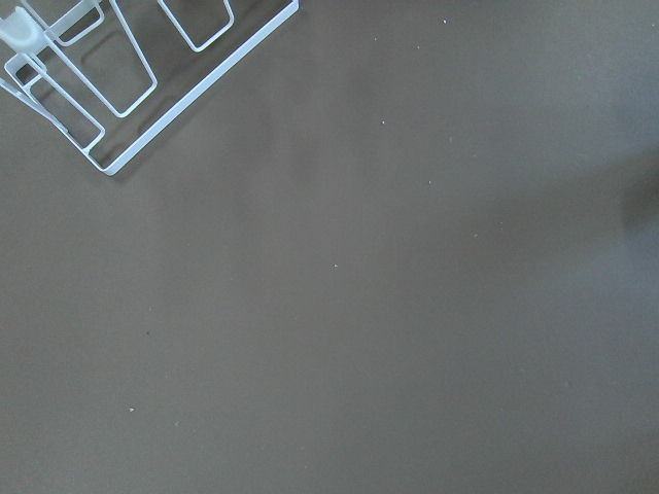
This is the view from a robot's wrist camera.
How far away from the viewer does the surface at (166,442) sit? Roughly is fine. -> The surface at (166,442) is at a depth of 38cm.
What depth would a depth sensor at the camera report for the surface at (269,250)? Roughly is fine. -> From where the picture was taken, the surface at (269,250) is about 40cm away.
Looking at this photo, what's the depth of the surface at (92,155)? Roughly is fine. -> In camera coordinates, the surface at (92,155) has a depth of 41cm.
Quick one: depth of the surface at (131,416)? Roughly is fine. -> Measured from the camera, the surface at (131,416) is 39cm away.
